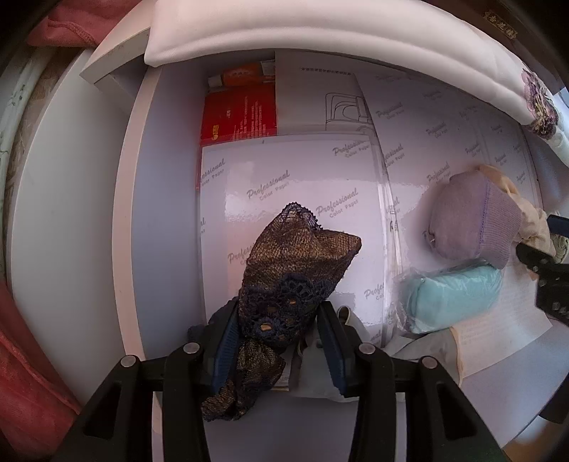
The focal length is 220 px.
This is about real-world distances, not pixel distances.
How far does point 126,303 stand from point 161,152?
0.081 m

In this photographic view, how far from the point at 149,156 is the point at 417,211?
17.6cm

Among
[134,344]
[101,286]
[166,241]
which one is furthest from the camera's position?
[101,286]

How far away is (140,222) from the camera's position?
8.7cm

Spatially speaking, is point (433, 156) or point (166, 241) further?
point (433, 156)

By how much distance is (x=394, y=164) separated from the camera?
0.462ft

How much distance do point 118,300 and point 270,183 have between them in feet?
0.390

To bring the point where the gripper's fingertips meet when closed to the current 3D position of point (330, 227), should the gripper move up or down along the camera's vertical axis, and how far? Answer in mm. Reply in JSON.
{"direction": "up", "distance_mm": 44}

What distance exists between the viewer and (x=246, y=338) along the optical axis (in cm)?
10.6

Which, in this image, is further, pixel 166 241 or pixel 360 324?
pixel 360 324

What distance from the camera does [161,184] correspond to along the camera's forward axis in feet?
0.343

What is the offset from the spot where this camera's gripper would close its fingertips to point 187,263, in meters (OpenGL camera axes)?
(-0.059, 0.020, -0.002)

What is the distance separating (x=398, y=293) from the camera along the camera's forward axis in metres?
0.138

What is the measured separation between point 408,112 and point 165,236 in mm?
208

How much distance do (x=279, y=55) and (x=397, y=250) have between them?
0.191m

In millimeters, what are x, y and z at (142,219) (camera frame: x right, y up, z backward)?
(-64, 10, -89)

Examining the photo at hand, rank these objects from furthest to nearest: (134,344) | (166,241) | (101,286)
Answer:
(101,286), (166,241), (134,344)

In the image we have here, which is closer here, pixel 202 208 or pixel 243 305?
pixel 243 305

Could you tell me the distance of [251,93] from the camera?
0.502 ft

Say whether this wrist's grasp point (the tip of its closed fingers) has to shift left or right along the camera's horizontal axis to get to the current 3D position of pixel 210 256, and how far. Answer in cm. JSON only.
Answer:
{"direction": "left", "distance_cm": 4.9}

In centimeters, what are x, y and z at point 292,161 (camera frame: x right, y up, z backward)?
(1.0, 5.7, -14.8)

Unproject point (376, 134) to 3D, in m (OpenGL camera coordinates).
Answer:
(0.076, 0.083, -0.143)

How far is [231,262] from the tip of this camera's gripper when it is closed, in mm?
44

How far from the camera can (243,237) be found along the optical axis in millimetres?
151

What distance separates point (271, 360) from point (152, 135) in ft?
0.444

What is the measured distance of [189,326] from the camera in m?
0.126

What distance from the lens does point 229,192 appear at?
152 mm
